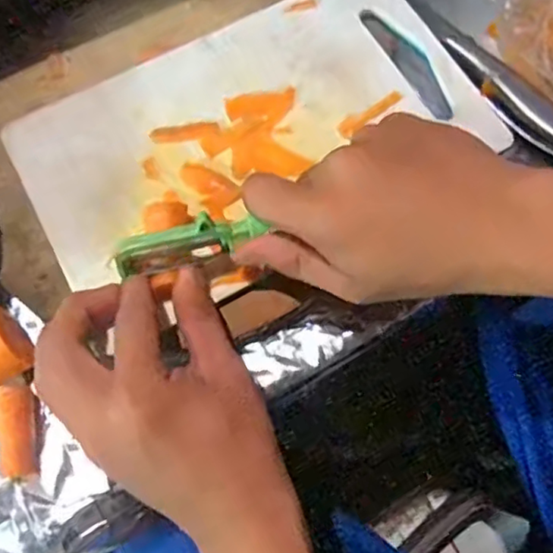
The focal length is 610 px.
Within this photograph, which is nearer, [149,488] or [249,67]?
[149,488]

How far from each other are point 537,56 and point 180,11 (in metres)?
0.214

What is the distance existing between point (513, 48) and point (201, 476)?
300mm

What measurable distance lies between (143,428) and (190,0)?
0.266 metres

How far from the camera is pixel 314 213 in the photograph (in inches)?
10.12

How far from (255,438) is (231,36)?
23.3cm

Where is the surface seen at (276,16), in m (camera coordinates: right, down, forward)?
(0.000, -0.155, 0.359)

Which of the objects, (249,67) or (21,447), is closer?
(21,447)

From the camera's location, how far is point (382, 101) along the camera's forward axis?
1.095ft

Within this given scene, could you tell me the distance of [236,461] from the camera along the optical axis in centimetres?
24.9

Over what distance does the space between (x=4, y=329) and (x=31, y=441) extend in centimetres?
5.6

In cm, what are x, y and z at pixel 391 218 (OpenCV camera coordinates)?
(4.7, -2.4, 24.9)

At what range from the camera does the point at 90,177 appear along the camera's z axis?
326 millimetres

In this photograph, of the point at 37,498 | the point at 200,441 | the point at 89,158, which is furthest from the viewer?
the point at 89,158

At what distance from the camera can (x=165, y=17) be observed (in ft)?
1.212

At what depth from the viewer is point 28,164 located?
0.327 metres

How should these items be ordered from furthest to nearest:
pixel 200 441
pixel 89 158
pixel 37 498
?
1. pixel 89 158
2. pixel 37 498
3. pixel 200 441

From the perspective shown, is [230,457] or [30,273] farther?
[30,273]

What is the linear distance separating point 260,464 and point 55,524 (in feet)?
0.357

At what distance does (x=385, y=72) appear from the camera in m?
0.343

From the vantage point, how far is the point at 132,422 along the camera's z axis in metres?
0.239

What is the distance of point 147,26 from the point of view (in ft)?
1.213

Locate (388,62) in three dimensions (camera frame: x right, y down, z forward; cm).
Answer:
(6.5, -12.3, 34.6)
